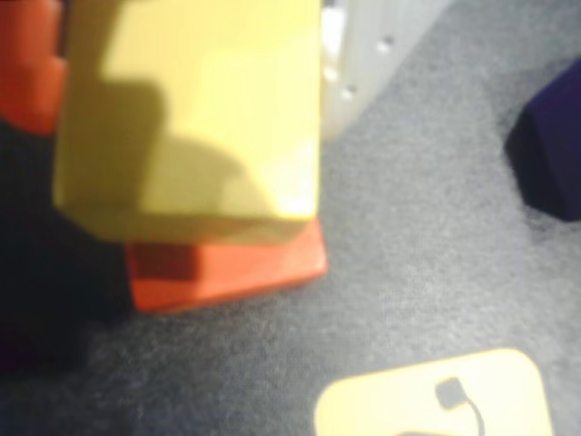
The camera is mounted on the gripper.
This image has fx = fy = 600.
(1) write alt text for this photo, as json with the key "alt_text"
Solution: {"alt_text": "blurry close-up of a yellow block above a red-orange one, with a dark purple block off to the right and a pale yellow card-like piece below"}
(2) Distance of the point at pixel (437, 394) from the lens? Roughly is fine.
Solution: 4 centimeters from the camera.
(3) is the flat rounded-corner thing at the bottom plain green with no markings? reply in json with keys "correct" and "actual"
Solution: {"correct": false, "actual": "it's pale yellow with dark markings on it"}
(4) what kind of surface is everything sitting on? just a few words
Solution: dark grey, carpet-like surface
